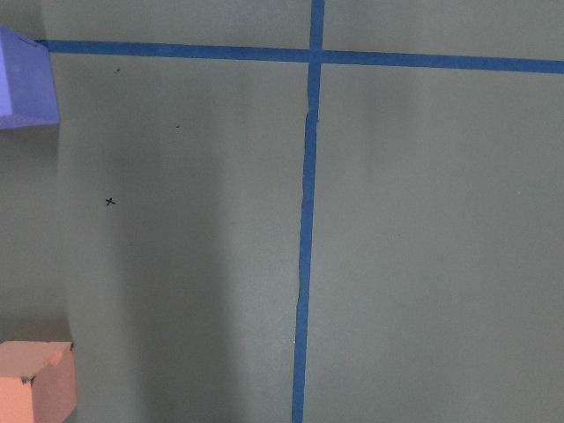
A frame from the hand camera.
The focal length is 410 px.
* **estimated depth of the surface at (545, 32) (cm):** 33
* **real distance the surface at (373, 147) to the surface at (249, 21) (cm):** 14
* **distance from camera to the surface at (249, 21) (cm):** 32
